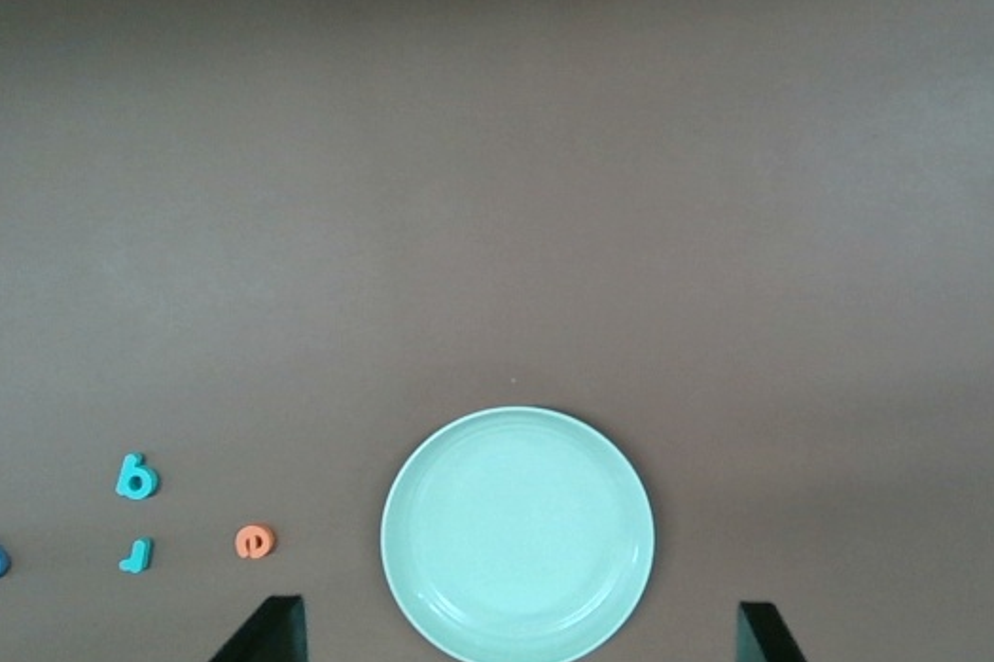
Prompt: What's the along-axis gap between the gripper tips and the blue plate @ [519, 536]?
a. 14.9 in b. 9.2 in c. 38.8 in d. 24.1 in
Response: a

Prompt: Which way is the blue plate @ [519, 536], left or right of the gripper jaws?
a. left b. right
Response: a

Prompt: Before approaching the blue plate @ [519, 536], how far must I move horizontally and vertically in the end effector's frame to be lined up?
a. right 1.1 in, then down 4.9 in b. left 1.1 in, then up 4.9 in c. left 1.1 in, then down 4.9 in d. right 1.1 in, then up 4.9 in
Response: c

